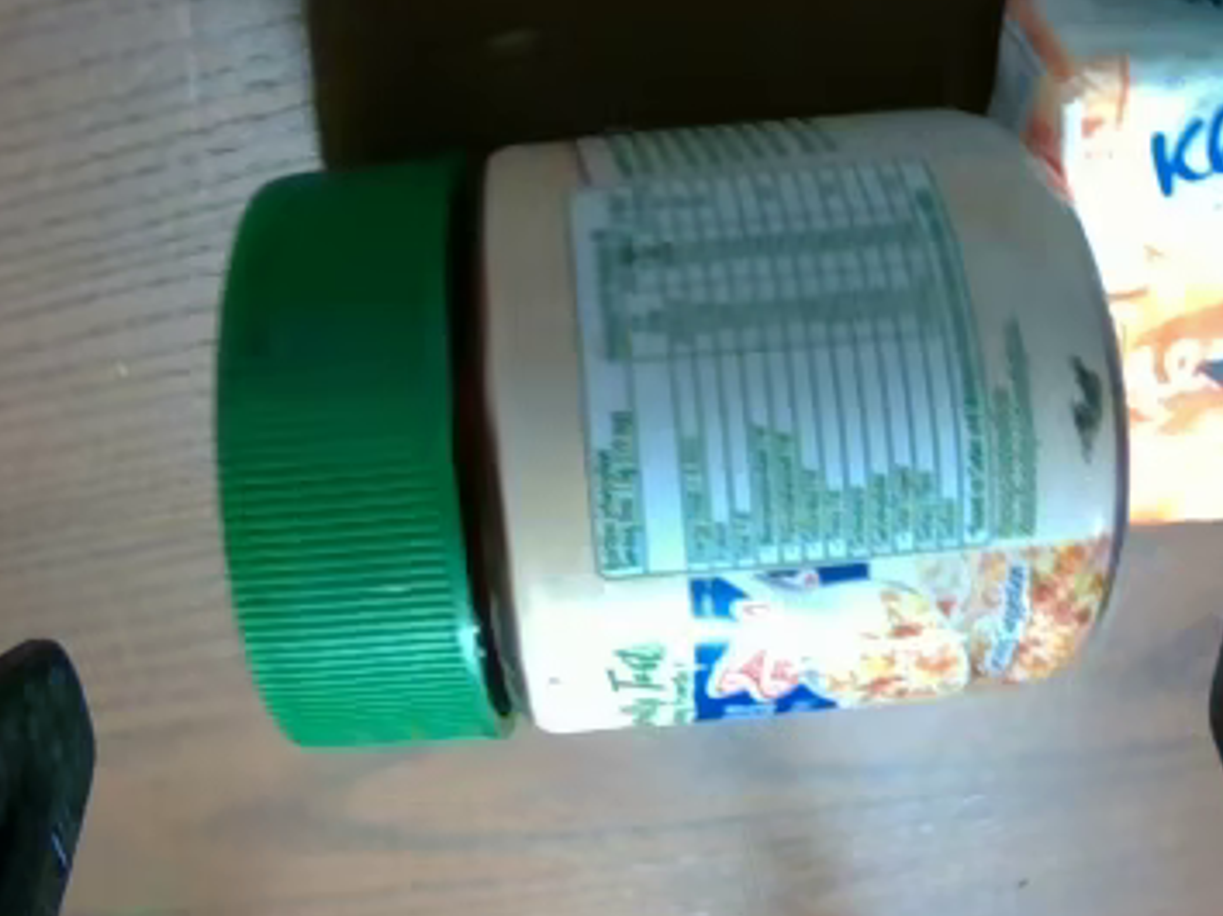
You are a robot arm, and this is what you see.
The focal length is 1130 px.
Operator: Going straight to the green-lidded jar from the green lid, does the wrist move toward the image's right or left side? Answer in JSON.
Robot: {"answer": "right"}
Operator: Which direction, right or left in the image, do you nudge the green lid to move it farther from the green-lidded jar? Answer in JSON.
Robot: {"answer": "left"}
